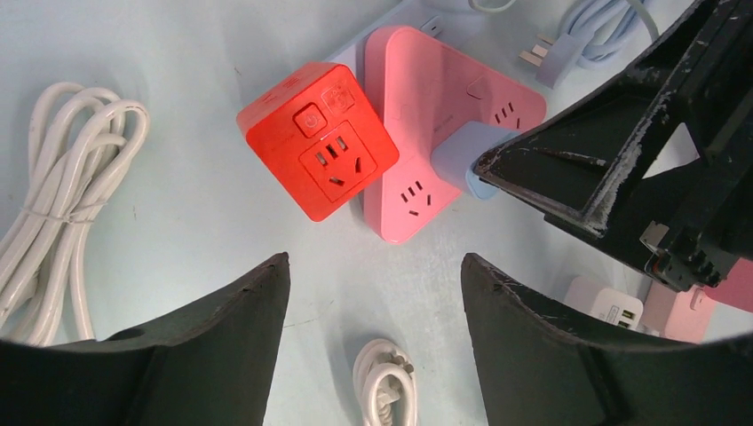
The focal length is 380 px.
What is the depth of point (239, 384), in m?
0.095
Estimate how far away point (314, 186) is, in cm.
19.3
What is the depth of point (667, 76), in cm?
13.9
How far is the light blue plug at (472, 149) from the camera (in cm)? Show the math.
True span: about 4.5 cm
Edges: (458, 188), (483, 123)
Apparent span = sqrt((483 - 458)^2 + (188 - 123)^2) = 70 px
Distance from the camera = focal length * true span / apparent span = 380 * 4.5 / 70 = 24.4 cm
